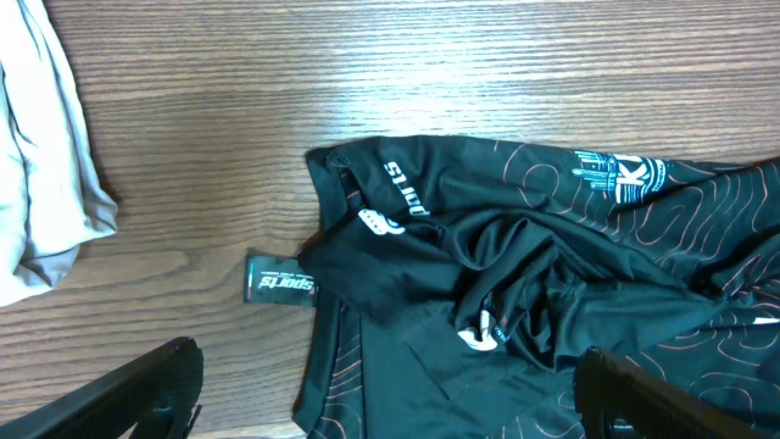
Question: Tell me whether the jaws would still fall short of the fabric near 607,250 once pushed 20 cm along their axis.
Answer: no

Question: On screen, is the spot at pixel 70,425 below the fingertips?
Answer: Yes.

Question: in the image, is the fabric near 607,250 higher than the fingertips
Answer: Yes.

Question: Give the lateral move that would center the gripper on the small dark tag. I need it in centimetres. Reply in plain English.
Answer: Close to 7.0 cm left.

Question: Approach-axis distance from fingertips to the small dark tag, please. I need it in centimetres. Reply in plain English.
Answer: Estimated 13.2 cm.

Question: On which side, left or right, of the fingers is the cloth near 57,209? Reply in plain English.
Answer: Left, that's it.

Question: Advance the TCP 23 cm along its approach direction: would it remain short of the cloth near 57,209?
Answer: no

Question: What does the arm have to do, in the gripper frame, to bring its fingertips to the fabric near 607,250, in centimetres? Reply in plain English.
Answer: Shift 14.2 cm right, 5.8 cm down and 15.2 cm forward.

